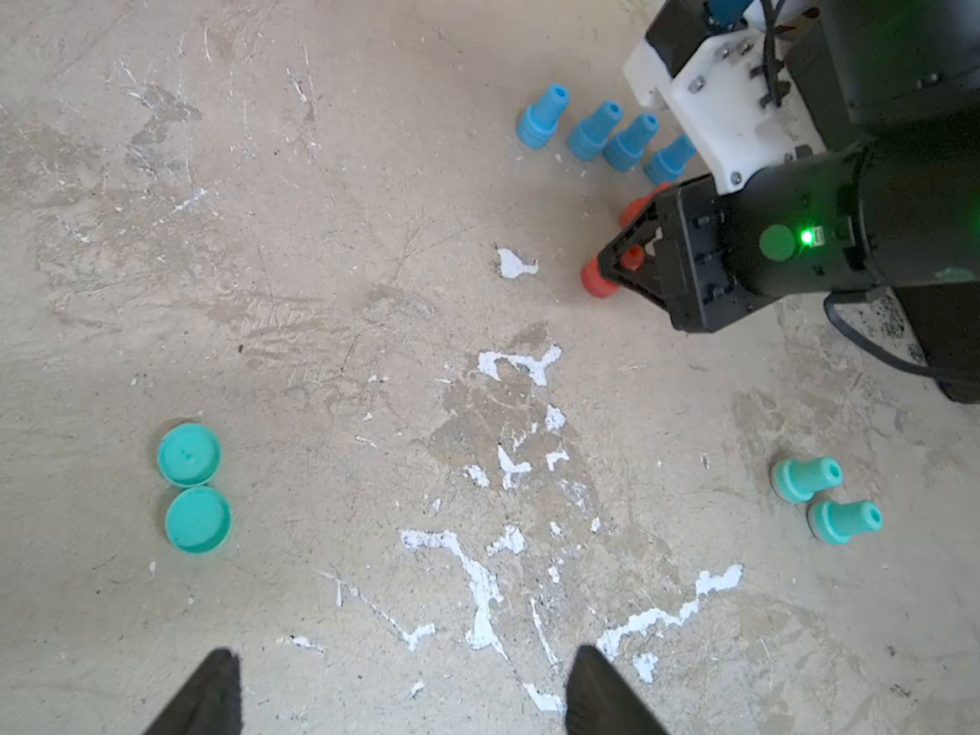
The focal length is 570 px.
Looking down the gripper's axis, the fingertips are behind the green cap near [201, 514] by 12.5 centimetres.
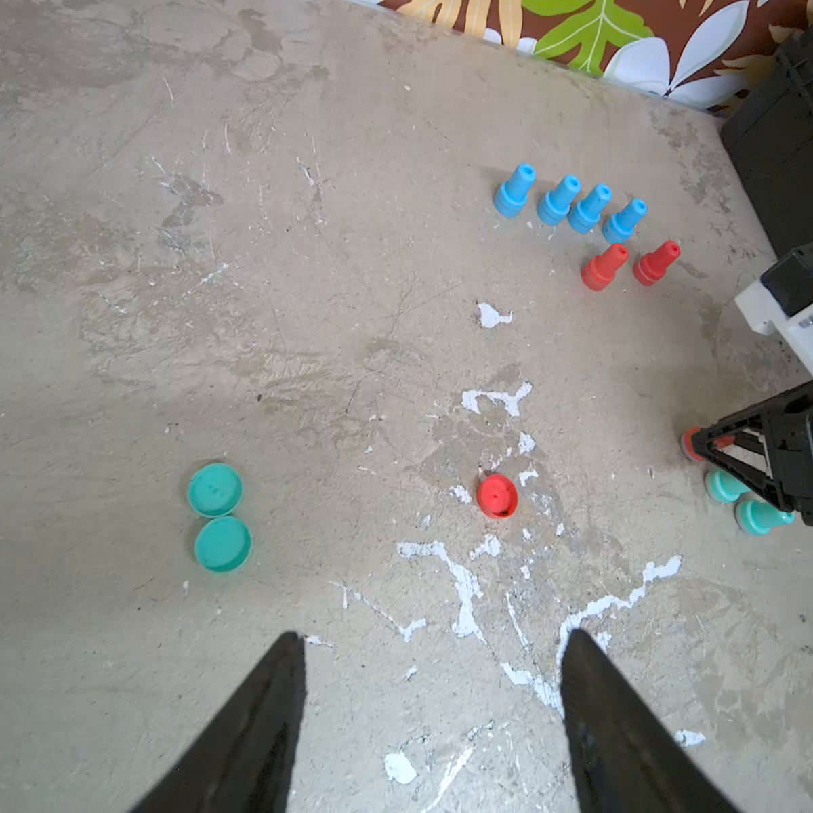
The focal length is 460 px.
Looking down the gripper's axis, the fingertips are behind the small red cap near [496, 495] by 17.8 centimetres.
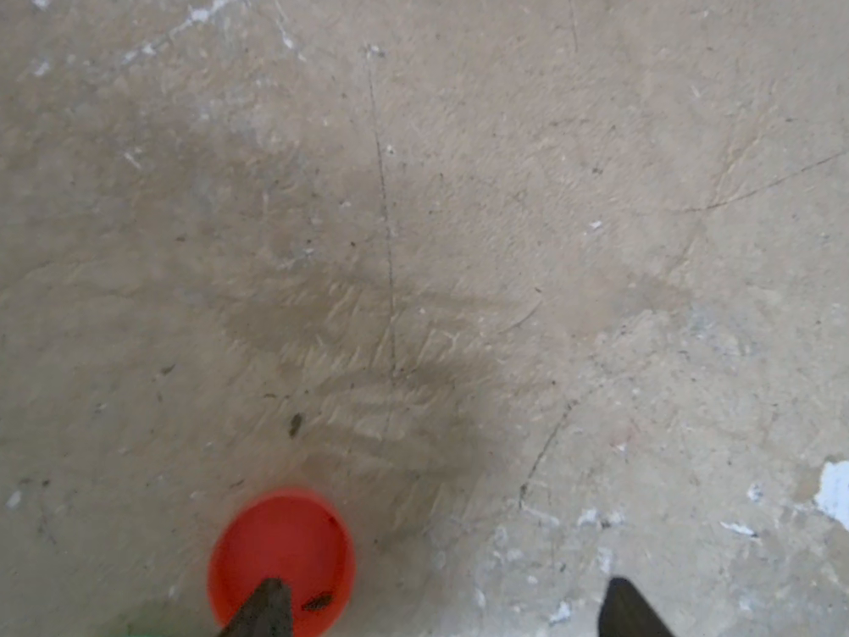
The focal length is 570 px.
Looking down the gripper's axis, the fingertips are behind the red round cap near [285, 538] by 1.6 centimetres.
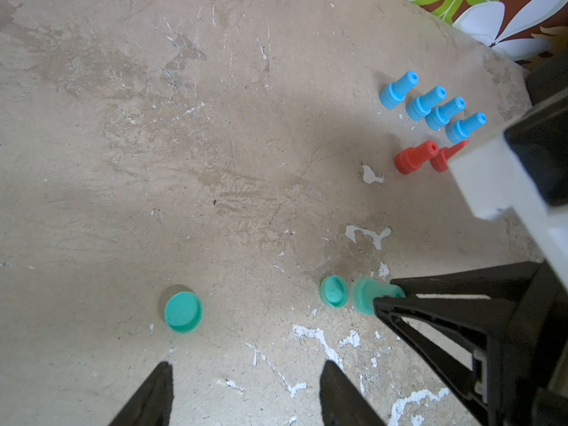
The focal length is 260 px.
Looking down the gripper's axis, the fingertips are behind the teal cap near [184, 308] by 7.9 centimetres.
